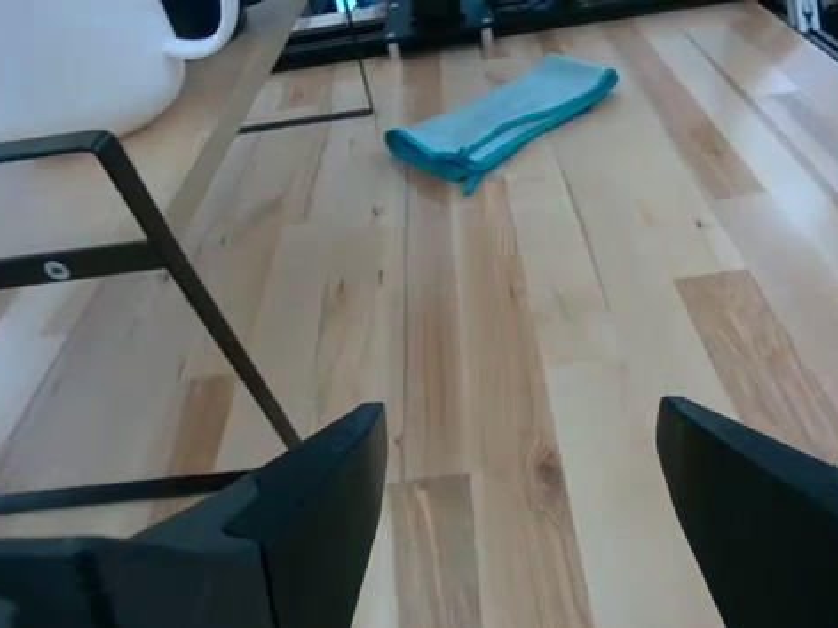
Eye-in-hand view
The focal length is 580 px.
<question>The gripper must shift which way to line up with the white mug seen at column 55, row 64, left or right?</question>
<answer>left</answer>
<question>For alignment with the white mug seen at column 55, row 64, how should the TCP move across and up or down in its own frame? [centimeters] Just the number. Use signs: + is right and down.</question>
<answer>(-15.5, -7.3)</answer>
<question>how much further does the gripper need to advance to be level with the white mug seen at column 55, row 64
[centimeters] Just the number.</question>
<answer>12.2</answer>
